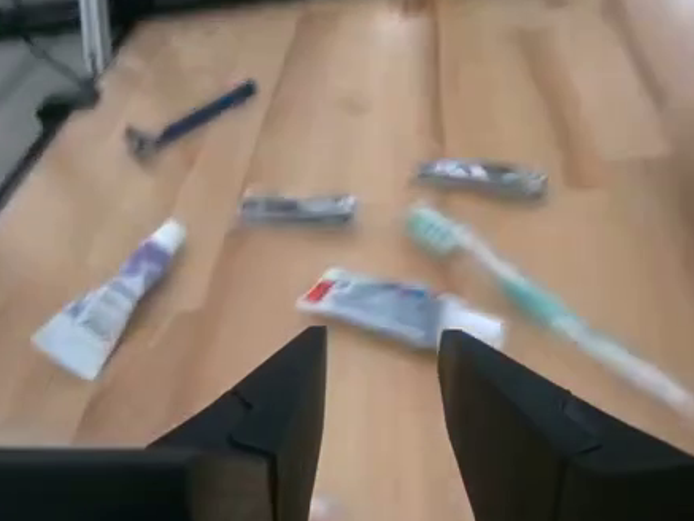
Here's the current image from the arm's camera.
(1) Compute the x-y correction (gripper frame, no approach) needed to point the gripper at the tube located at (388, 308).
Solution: 1.0 cm right, 5.4 cm down
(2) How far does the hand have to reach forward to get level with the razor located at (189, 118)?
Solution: ~32.8 cm
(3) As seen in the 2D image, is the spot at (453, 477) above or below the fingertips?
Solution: Below
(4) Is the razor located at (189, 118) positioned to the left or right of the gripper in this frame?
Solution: Left
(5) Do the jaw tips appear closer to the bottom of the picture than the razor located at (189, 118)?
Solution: Yes
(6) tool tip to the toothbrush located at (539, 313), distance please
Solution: ~15.6 cm
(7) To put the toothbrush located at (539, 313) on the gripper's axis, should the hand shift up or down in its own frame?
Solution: Down
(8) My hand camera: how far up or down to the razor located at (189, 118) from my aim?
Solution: 1.6 cm up
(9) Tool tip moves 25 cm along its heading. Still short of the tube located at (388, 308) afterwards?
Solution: No
